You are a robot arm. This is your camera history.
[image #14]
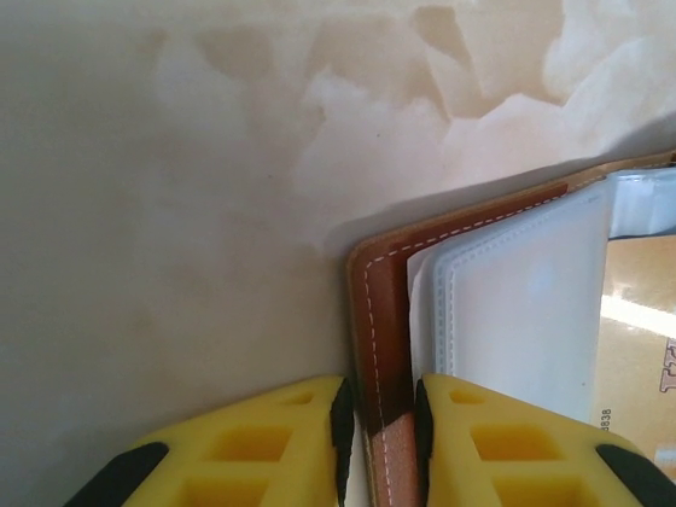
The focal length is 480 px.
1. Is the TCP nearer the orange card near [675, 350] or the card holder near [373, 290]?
card holder
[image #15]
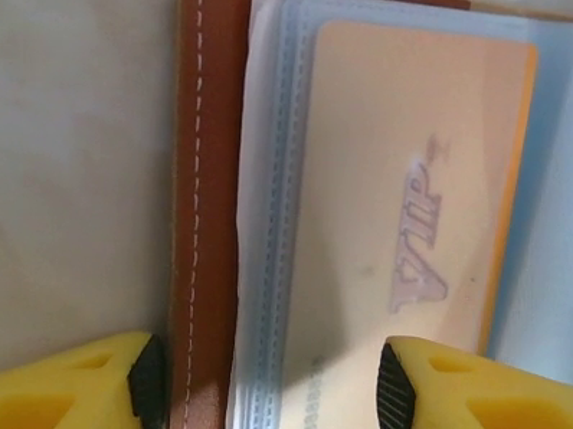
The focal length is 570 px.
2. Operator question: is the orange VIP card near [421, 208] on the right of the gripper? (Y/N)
Y
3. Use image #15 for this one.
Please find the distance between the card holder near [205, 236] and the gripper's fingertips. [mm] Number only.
24
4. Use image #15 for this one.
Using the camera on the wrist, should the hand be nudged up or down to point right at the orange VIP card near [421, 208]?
up
